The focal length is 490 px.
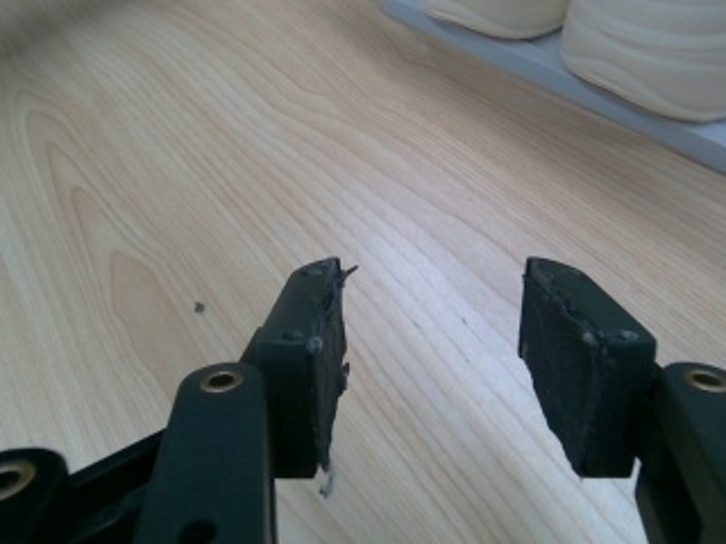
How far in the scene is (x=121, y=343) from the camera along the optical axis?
0.216m

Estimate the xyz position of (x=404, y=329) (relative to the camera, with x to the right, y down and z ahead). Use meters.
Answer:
(0.016, 0.022, 0.187)

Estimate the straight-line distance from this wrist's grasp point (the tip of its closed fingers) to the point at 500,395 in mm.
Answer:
73

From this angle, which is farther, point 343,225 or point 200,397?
point 343,225

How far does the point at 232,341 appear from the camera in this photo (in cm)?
20.3

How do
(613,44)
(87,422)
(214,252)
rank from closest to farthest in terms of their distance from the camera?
1. (613,44)
2. (87,422)
3. (214,252)

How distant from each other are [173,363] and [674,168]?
21.9 centimetres

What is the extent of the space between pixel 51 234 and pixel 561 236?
0.808 feet

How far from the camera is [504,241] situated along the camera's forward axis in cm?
19.6

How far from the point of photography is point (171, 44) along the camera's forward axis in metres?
0.320

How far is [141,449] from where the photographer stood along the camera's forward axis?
6.8 cm

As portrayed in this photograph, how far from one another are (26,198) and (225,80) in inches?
4.95

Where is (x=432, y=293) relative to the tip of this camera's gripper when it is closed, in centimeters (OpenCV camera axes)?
(1.1, 0.2, 8.0)

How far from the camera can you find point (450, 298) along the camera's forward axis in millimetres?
189

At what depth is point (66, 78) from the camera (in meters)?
0.328

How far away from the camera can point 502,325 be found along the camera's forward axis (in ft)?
0.587

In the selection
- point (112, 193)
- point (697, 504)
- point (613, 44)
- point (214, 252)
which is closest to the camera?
point (697, 504)

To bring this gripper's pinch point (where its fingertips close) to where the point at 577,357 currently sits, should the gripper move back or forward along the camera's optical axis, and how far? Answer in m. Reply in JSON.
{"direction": "back", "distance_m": 0.036}

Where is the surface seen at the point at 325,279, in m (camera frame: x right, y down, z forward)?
(-0.007, 0.002, 0.095)

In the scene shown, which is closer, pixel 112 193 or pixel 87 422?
pixel 87 422

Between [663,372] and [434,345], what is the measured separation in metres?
0.116

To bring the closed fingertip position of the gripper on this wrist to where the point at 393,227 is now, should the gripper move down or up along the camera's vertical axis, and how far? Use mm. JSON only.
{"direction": "up", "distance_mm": 25}

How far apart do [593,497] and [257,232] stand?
0.168 meters

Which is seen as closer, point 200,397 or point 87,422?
point 200,397

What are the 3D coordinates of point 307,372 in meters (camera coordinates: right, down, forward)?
(-0.008, 0.015, 0.073)

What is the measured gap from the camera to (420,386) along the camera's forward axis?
0.576ft

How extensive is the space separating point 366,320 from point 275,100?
0.473 ft
